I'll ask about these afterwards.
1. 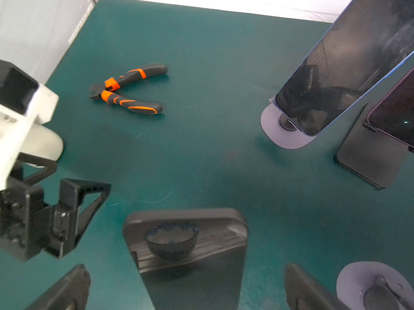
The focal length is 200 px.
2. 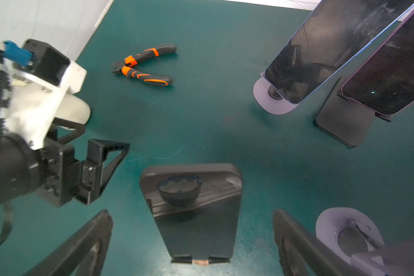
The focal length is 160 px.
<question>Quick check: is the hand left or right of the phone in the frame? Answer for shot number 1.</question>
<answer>Left</answer>
